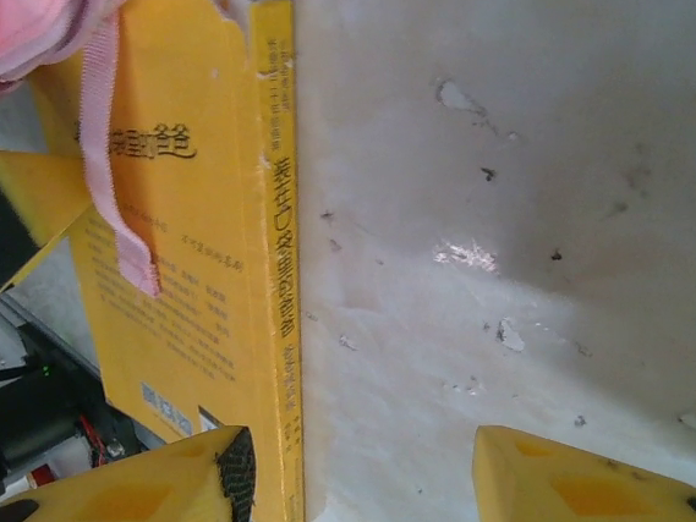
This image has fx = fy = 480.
- front-most of the surface at 144,378, the surface at 9,325: The surface at 144,378
- range to the surface at 317,201: 13.6 cm
- the surface at 373,303 depth: 13.5 cm
- real distance the surface at 120,512 to the surface at 373,303: 8.1 cm
- straight-line distance the surface at 317,201 to the surface at 515,56: 6.5 cm
- measured depth of the surface at 515,56: 8.8 cm
